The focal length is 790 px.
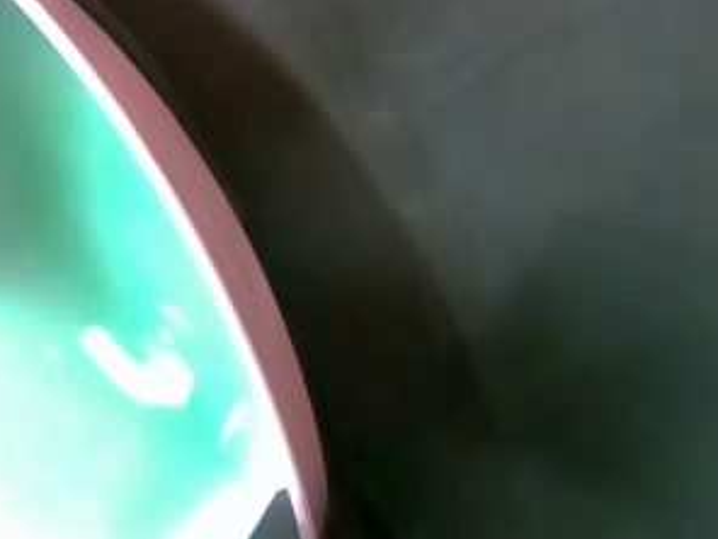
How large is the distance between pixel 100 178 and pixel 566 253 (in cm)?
5.9

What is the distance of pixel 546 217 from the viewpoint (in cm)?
8.2

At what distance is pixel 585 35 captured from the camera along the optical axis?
7.5 cm

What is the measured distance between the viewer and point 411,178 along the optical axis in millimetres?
87

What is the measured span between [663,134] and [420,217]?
0.026m

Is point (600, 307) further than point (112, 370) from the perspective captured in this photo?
No

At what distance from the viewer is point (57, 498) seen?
124 mm

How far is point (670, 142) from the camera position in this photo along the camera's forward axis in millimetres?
75

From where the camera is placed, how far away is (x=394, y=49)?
0.084 m

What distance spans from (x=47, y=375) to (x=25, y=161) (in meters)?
0.033

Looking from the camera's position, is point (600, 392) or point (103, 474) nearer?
point (600, 392)

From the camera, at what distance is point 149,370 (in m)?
0.108

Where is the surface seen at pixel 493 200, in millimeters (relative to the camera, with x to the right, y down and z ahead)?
(14, -7, 84)

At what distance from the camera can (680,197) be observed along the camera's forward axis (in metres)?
0.076

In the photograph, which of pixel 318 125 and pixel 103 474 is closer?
pixel 318 125

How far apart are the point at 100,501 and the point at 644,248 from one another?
0.088 meters

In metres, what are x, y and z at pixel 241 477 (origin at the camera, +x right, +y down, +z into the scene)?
(-0.016, 0.027, 0.104)

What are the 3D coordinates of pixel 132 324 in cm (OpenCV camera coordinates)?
(-3.1, 0.7, 10.7)

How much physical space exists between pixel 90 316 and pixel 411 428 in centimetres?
4.9

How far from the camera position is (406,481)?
0.097 m
